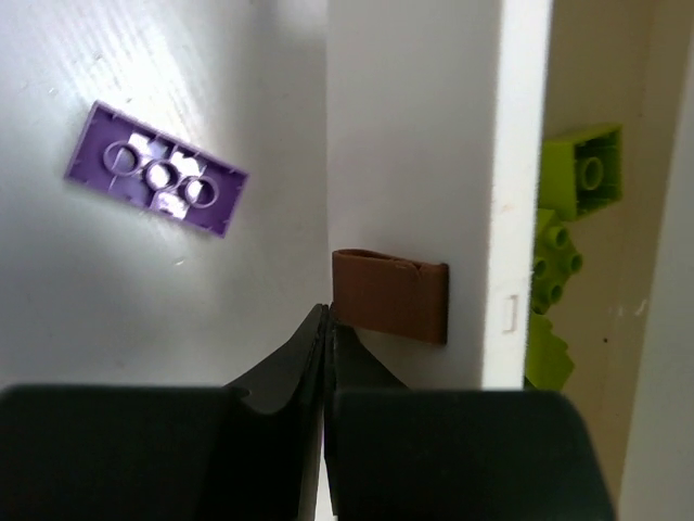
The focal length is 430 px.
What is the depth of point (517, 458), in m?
0.03
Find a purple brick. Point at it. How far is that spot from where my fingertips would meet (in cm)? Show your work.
Where the fingertips would meet: pixel (329, 314), depth ≈ 14.9 cm
Purple brick: pixel (126, 160), depth ≈ 16.6 cm
Ahead = object depth − fingertip depth = 16.6 − 14.9 = 1.7 cm
Right of the fingertips ≈ -8.1 cm
Down from the fingertips ≈ -5.9 cm
Total distance = √(ahead² + right² + down²) = √(1.7² + (-8.1)² + (-5.9)²) = 10.2 cm
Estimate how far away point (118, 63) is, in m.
0.17
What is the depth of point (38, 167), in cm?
16.8
